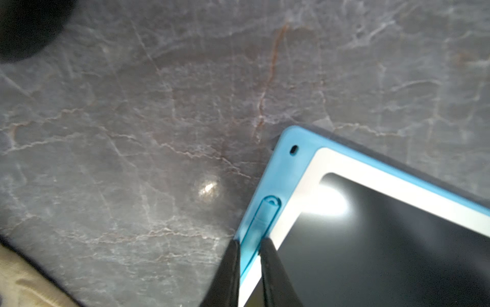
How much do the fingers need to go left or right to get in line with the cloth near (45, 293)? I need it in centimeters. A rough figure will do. Close to 14 cm to the left.
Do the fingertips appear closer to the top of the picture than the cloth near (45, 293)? Yes.
